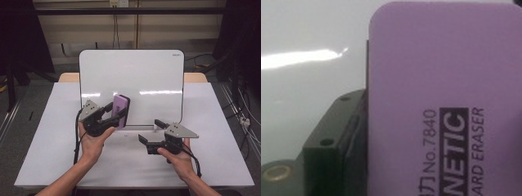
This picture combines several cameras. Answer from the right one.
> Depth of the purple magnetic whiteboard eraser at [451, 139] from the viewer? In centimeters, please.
~8.4 centimeters.
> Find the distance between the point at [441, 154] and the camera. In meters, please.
~0.084 meters.
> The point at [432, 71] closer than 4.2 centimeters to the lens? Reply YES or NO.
NO.
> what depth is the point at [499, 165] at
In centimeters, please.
~8.3 centimeters.
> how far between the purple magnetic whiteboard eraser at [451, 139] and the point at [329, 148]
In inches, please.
~1.3 inches.
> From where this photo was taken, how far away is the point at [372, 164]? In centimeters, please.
~8.5 centimeters.
